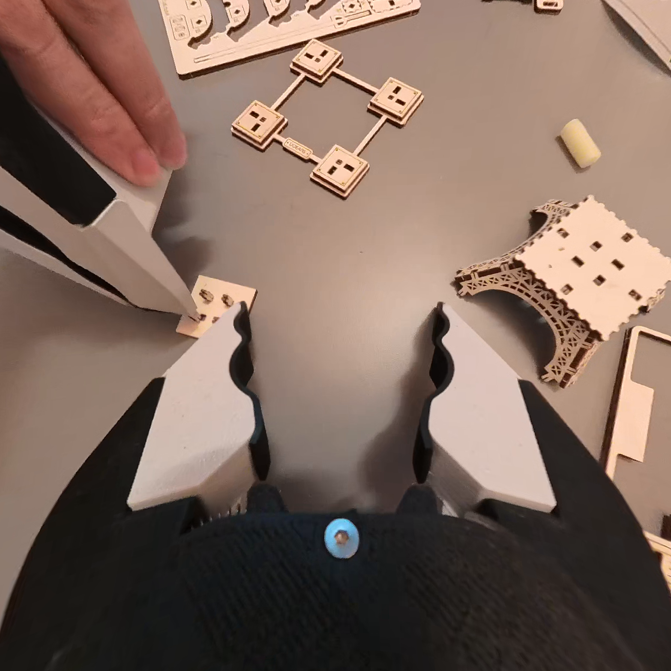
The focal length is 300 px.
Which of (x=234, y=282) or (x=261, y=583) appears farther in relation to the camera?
(x=234, y=282)

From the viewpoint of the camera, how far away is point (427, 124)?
0.176 meters

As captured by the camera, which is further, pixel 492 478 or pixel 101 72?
pixel 101 72

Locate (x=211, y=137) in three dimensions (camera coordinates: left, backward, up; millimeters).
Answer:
(74, -181, 120)

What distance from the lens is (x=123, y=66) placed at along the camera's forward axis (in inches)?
3.29

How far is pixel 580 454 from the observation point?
0.067m

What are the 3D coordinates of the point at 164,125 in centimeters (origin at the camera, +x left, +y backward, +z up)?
(5.7, -10.1, 7.1)

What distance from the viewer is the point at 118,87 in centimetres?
8.7

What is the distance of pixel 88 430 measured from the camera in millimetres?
147

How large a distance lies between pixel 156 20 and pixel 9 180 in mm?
230

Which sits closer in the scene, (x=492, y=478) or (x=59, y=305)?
(x=492, y=478)

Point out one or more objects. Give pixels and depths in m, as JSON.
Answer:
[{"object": "short pale-yellow cylinder", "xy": [580, 149], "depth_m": 0.159}, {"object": "grey table", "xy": [332, 241], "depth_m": 0.162}]

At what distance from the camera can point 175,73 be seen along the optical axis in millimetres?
194

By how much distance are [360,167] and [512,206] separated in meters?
0.086

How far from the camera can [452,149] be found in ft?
0.561

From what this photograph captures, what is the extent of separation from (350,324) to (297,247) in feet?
0.169

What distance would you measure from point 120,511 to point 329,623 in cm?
4.3

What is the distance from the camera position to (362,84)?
18.0 cm
